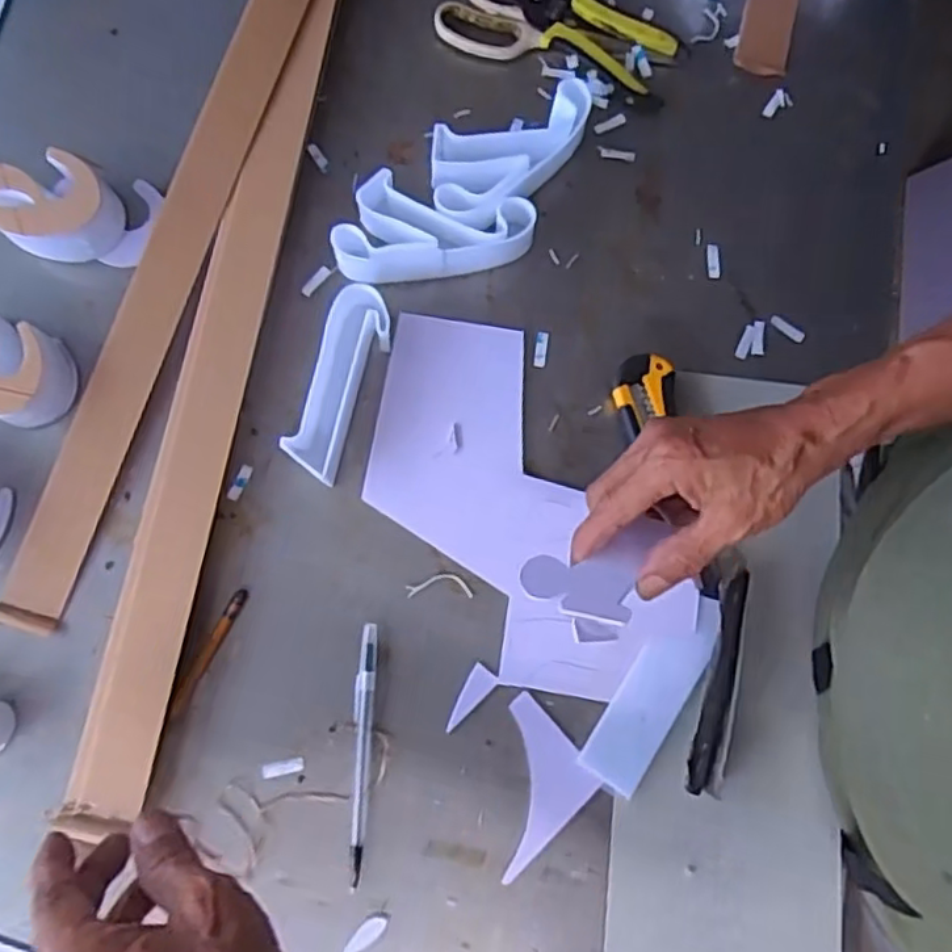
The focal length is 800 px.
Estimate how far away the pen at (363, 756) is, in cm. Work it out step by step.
Opposite edges: (368, 623), (353, 890)
True span parallel to the image plane ~ 16.5 cm
Span in the image = sqrt((368 - 353)**2 + (890 - 623)**2) = 267 px
Depth = focal length * true span / span in the image = 800 * 16.5 / 267 = 49.4 cm
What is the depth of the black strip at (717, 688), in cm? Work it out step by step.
Opposite edges: (734, 551), (704, 794)
True span parallel to the image plane ~ 15.3 cm
Span in the image = sqrt((734 - 704)**2 + (794 - 551)**2) = 245 px
Depth = focal length * true span / span in the image = 800 * 15.3 / 245 = 50.0 cm
